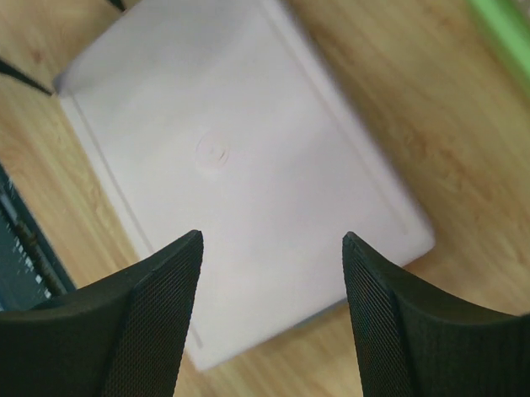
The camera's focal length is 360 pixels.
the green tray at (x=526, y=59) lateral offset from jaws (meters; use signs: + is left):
-0.147
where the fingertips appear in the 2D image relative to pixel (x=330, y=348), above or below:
above
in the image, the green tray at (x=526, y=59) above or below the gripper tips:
above
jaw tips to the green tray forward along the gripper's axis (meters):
0.115
